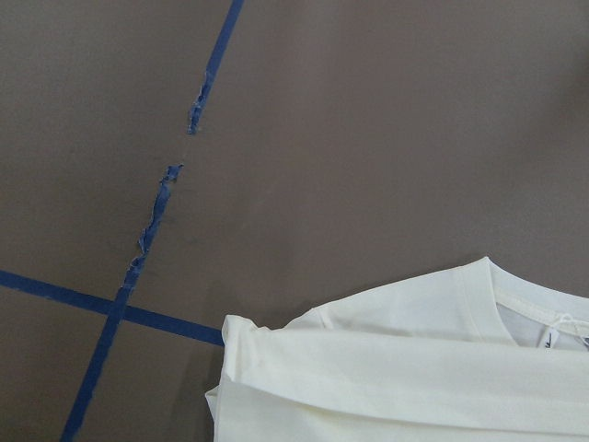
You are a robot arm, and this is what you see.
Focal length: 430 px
- How far off is the surface at <298, 139> from whoever took this picture in cm?
- 34.3 cm
- Find the distance between the surface at <433, 407> and the camera. Answer in cm.
- 27.7 cm
- Quick one: depth of the surface at <391, 299> in cm?
- 30.1 cm
